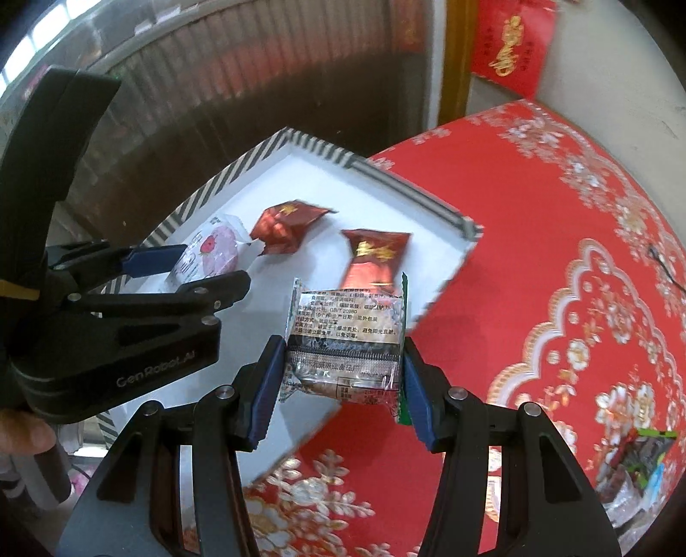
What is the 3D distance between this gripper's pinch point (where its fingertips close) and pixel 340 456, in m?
0.077

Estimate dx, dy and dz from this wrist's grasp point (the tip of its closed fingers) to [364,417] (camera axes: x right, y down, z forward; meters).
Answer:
(0.014, 0.051, 0.023)

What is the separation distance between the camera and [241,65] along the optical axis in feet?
0.807

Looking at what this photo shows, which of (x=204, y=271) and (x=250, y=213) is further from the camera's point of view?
(x=250, y=213)

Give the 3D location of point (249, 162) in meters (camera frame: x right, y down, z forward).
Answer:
(-0.092, -0.120, 0.239)

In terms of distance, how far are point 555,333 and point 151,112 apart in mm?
485

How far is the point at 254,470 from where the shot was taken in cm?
13.9

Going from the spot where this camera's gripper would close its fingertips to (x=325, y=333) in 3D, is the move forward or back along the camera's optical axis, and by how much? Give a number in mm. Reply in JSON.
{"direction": "back", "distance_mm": 19}

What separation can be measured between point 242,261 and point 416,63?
1.813ft

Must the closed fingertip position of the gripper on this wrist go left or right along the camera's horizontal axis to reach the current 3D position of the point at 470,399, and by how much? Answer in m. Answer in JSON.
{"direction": "right", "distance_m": 0.041}

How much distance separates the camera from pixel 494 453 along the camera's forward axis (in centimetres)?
12.6

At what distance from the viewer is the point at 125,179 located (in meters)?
0.252

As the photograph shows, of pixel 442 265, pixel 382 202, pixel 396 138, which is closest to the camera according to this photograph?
pixel 442 265

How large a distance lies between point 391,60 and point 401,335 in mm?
517

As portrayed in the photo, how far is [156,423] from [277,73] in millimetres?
413

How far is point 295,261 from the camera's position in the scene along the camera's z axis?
0.206 metres

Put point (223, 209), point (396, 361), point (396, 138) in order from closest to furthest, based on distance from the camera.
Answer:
point (396, 361) < point (223, 209) < point (396, 138)

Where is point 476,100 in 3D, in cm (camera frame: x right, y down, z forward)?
(33.6, -44.2, 47.0)

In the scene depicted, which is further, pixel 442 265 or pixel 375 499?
pixel 442 265

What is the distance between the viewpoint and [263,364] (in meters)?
0.092

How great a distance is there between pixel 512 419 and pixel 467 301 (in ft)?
0.405

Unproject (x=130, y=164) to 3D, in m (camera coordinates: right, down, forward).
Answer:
(-0.280, -0.154, 0.244)

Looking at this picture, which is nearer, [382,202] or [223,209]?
[382,202]

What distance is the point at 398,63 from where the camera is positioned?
0.377m

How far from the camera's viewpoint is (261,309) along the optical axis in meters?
0.190

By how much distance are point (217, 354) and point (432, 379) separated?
8.1cm

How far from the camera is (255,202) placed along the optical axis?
0.243m
